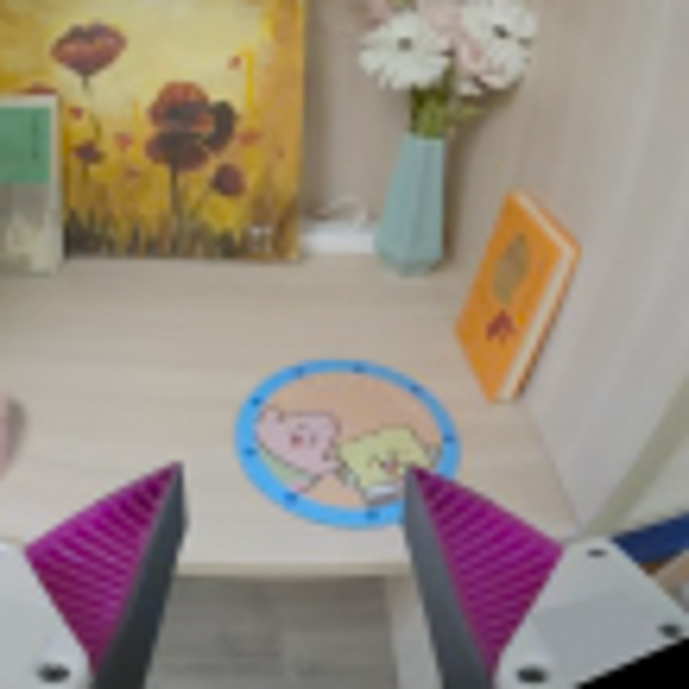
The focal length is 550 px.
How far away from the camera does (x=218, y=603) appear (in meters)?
1.127

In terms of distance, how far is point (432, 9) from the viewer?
1.777 feet

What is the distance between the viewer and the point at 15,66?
583 millimetres

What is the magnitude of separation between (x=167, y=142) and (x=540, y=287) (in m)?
0.494

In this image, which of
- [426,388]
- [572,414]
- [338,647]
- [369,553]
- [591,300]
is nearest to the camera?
[369,553]

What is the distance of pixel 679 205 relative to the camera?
33.6cm

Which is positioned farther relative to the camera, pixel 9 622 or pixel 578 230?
pixel 578 230

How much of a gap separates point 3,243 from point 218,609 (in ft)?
2.926

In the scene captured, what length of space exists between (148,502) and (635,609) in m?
0.111

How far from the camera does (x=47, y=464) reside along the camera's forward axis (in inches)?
17.66

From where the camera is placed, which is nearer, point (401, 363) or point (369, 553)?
point (369, 553)

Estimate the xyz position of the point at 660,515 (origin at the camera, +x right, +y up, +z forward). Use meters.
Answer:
(0.334, -0.192, 0.490)

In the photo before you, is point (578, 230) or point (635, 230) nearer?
point (635, 230)

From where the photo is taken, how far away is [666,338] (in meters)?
0.359

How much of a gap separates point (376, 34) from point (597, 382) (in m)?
0.457

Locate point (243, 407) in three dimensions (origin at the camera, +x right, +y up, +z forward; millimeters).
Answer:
(-99, -65, 546)

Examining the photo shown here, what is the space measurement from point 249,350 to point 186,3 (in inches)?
17.51

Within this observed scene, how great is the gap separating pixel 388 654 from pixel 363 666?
2.49 inches

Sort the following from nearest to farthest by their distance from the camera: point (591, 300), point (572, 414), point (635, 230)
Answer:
point (635, 230), point (591, 300), point (572, 414)

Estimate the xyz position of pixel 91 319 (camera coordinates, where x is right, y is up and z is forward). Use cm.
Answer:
(-30.4, 2.4, 62.1)

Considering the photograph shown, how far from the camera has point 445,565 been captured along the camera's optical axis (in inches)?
4.31

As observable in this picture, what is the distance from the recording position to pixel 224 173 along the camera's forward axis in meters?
0.691

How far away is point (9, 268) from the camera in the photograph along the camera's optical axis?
666 mm
